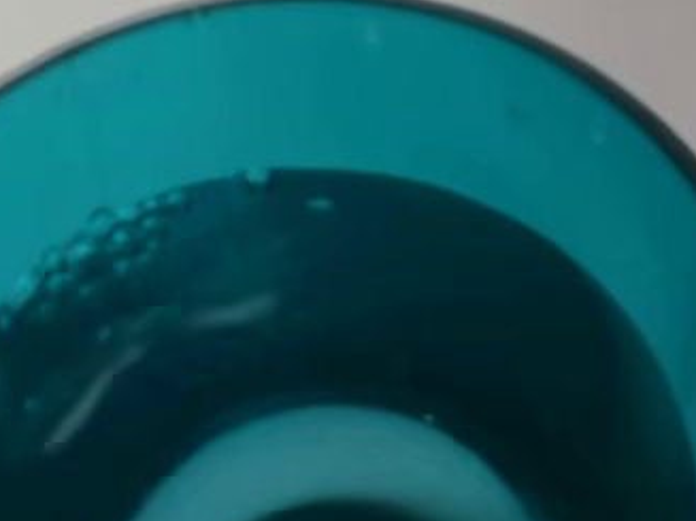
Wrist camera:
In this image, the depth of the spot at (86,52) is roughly 107 millimetres.
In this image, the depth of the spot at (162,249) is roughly 127 millimetres.
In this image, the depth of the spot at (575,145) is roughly 110 millimetres.
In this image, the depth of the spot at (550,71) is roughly 106 millimetres.
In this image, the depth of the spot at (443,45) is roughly 109 millimetres.
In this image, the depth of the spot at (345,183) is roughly 126 millimetres.
